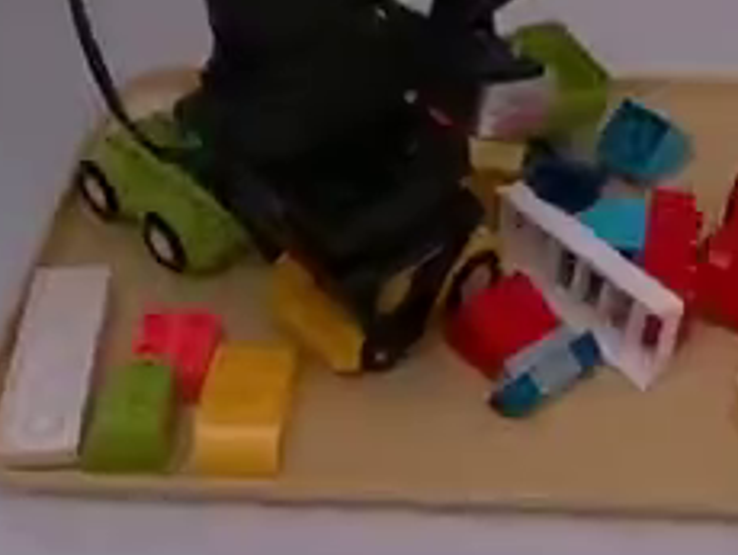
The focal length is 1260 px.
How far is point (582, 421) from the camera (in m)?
0.491
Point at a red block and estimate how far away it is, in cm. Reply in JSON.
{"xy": [505, 322], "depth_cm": 50.0}
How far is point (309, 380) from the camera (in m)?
0.506
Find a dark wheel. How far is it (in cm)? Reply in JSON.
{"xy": [162, 242], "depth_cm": 55.4}
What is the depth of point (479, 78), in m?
0.480
